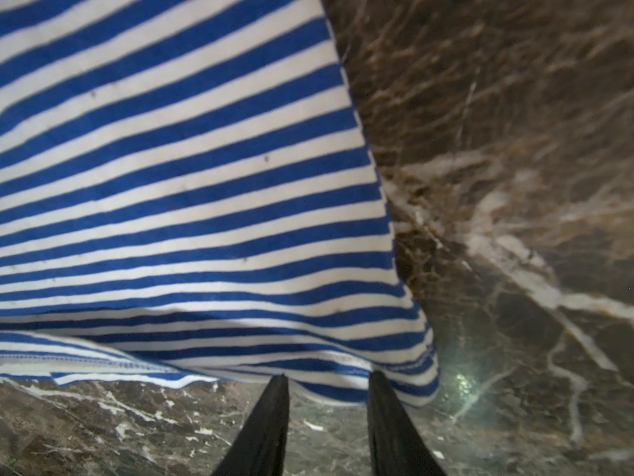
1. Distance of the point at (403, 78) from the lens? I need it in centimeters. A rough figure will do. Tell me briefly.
In camera coordinates, the point at (403, 78) has a depth of 6 cm.
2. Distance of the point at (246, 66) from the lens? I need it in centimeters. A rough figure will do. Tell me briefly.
In camera coordinates, the point at (246, 66) has a depth of 7 cm.
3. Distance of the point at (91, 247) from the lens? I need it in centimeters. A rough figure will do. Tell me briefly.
In camera coordinates, the point at (91, 247) has a depth of 11 cm.
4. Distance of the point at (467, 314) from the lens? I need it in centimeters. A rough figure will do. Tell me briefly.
In camera coordinates, the point at (467, 314) has a depth of 9 cm.
